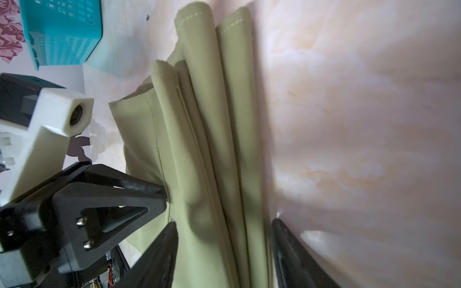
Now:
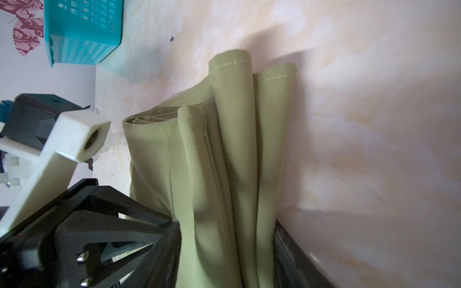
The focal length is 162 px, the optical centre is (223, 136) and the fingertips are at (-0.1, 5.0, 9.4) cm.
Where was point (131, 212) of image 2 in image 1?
[125, 184]
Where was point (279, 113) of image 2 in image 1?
[241, 56]
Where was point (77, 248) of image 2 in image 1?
[75, 212]
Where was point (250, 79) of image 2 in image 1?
[212, 31]
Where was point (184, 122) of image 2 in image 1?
[155, 75]
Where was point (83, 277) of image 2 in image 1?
[85, 239]
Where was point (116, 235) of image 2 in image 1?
[111, 200]
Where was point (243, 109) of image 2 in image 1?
[208, 57]
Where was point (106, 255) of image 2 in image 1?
[107, 226]
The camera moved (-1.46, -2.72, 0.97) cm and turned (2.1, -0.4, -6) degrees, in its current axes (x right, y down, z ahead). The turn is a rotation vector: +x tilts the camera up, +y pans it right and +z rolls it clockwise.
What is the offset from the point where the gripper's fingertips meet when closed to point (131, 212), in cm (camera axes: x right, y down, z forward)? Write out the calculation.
Match in image 1: (125, 184)
Lens distortion: small
With the camera's turn undone = (125, 184) rotated by (-2.1, 0.4, 6) degrees = (121, 180)
Parallax in y = 180 - 212 = -32 px
Pixels from centre = 180 - 136 = 44 px
Depth = (focal length · move down - pixels from centre · move ahead) / parallax = (162 · (-2.72) - 44 · 0.97) / (-32) = (-440.64 - 42.68) / (-32) = -483.32 / (-32) = 15.1 cm
Right of the camera ≈ -8.6 cm
Down from the camera ≈ 6.6 cm
From the fingertips = (right, down, depth) - fingertips = (-8.6, 6.6, 15.1) - (-0.1, 5.0, 9.4) = (-8.5, 1.6, 5.7) cm
Between the fingers? no
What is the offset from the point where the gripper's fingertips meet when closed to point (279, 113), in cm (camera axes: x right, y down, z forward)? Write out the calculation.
Match in image 1: (241, 56)
Lens distortion: small, but non-square pixels can throw off triangulation
Depth ≈ 8.4 cm
Right of the camera = (x - centre x) · depth / focal length = (279 - 223) · 8.4 / 162 = 2.9 cm
Down from the camera = (y - centre y) · depth / focal length = (113 - 136) · 8.4 / 162 = -1.2 cm
From the fingertips = (right, down, depth) - fingertips = (2.9, -1.2, 8.4) - (-0.1, 5.0, 9.4) = (3.0, -6.2, -1.0) cm
Between the fingers? no
